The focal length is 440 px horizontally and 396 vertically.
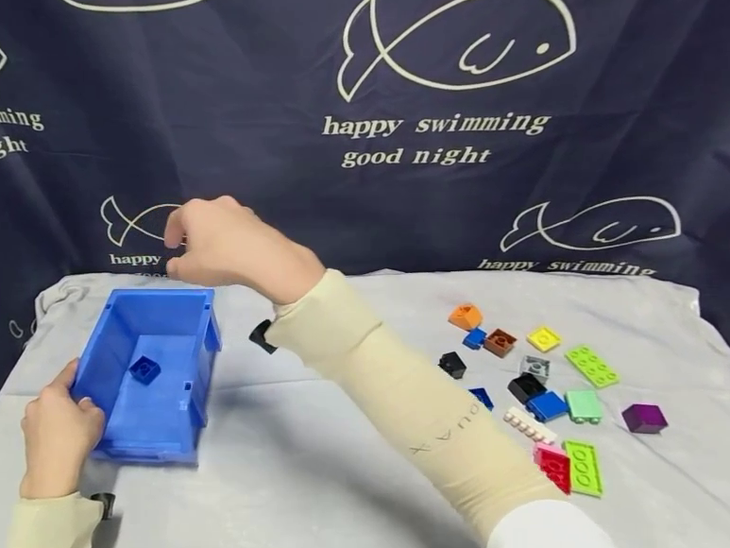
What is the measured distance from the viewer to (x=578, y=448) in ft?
1.939

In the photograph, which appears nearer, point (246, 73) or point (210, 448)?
point (246, 73)

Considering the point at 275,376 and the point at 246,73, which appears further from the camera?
the point at 275,376

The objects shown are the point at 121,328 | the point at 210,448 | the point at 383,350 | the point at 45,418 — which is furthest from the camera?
the point at 121,328

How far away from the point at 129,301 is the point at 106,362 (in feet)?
0.345

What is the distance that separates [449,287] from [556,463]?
29.5 cm

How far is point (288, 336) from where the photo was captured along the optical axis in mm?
334

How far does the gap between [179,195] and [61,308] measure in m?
0.320

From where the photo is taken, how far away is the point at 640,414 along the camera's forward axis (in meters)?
0.621

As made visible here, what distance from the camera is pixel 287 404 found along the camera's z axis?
1.924 feet

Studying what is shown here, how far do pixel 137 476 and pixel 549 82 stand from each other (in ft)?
2.268

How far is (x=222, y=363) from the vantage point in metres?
0.634

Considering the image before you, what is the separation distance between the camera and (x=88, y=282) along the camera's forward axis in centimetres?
72.3

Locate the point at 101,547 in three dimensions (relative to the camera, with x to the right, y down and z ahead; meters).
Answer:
(-0.290, 0.341, 0.436)

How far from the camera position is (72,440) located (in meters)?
0.384

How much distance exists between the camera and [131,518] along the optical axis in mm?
461

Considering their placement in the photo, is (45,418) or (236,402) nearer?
(45,418)

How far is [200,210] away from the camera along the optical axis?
0.343 meters

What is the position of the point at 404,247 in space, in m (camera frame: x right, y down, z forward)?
(0.063, -0.048, 0.773)

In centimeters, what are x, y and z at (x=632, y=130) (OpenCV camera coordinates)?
(30.5, -18.6, 60.6)

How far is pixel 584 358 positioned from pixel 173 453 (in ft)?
1.857

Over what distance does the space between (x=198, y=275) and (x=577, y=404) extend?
53.5 cm

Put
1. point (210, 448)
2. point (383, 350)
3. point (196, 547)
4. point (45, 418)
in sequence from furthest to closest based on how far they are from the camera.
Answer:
1. point (210, 448)
2. point (196, 547)
3. point (45, 418)
4. point (383, 350)
